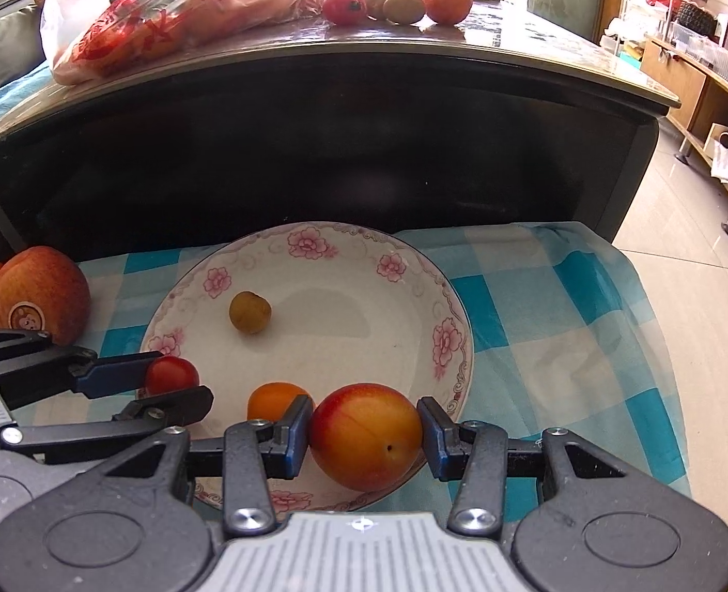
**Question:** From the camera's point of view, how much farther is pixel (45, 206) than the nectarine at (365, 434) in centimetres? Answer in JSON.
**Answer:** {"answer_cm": 14.6}

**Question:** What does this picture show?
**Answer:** Robot gripper jaws and assorted round fruits are seen over flower-patterned crockery on a blue and white checked cloth, with a dark piece of furniture behind.

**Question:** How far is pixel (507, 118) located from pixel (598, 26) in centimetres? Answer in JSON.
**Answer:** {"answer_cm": 257.1}

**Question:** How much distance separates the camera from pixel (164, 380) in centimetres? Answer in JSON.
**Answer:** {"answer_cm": 15.9}

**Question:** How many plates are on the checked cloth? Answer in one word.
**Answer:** One

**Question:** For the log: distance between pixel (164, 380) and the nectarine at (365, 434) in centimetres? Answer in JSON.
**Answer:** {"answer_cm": 10.4}

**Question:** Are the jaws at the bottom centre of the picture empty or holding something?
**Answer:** They are holding a round red and yellow fruit.

